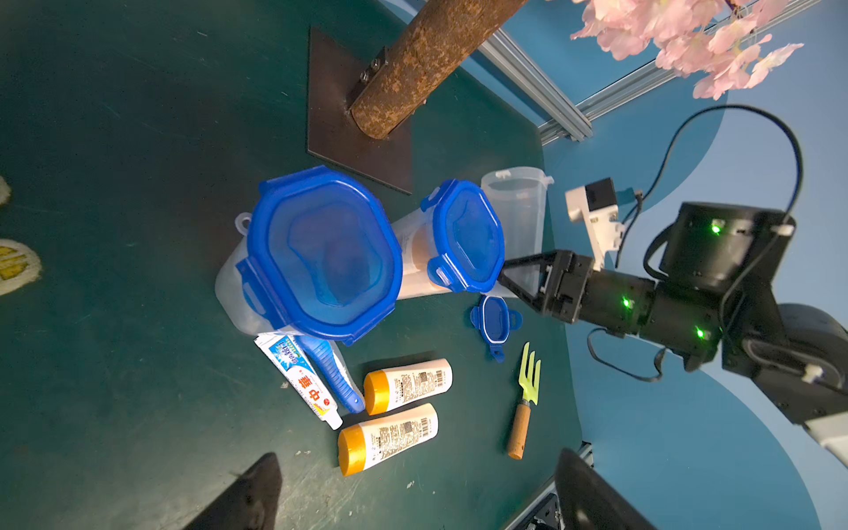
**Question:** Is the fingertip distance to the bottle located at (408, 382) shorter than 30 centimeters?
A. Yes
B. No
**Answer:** A. Yes

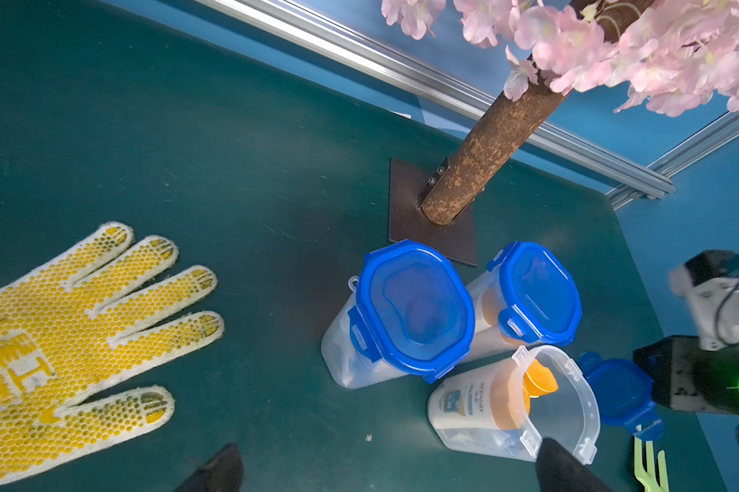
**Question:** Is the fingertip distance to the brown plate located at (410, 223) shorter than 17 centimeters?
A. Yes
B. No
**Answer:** B. No

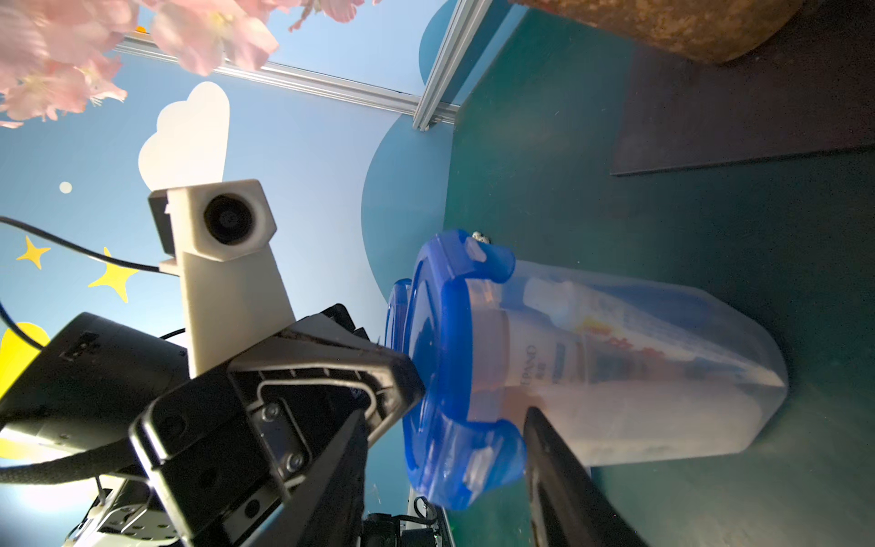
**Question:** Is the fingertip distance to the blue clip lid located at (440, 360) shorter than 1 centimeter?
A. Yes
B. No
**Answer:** B. No

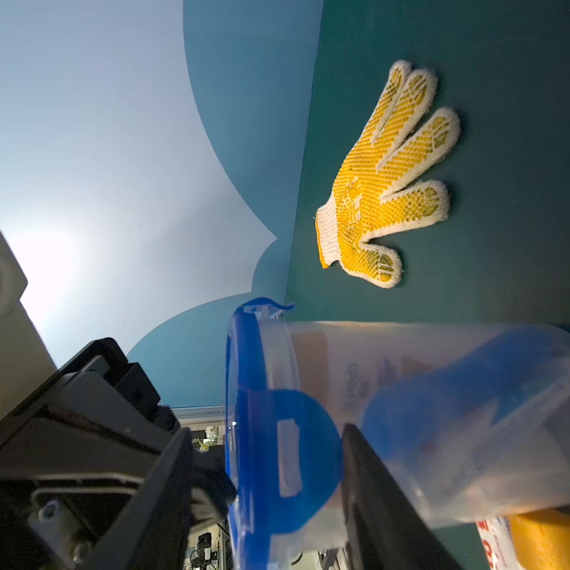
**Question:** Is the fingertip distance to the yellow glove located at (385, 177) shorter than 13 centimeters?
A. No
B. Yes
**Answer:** A. No

